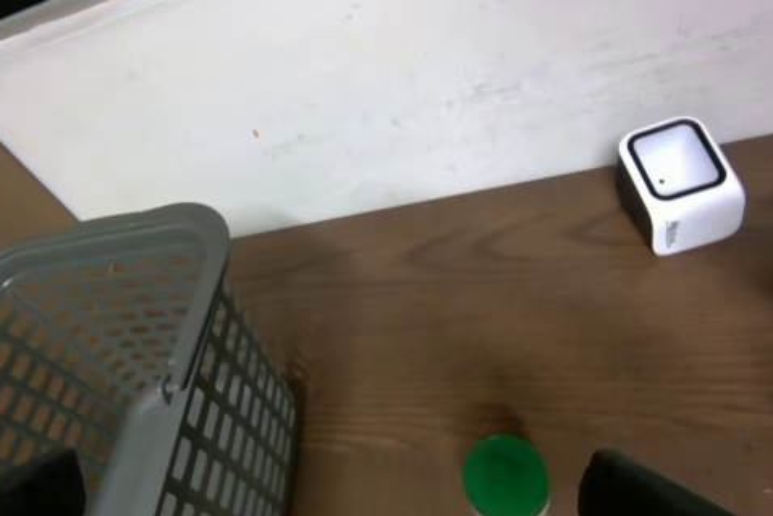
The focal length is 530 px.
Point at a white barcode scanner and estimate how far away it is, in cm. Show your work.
Location: (681, 191)
Endpoints: (658, 123), (698, 244)
Span in pixels = sqrt((698 - 658)**2 + (244 - 123)**2) = 127 px
True span ~ 13.5 cm
Distance = focal length * true span / span in pixels = 530 * 13.5 / 127 = 56.3 cm
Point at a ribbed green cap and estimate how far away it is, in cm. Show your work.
Location: (505, 471)
Endpoints: (464, 480), (547, 480)
Span in pixels = 547 - 464 = 83 px
True span ~ 6.2 cm
Distance = focal length * true span / span in pixels = 530 * 6.2 / 83 = 39.6 cm
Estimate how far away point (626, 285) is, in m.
0.56
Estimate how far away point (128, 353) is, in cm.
60.1
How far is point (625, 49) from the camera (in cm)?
54.6
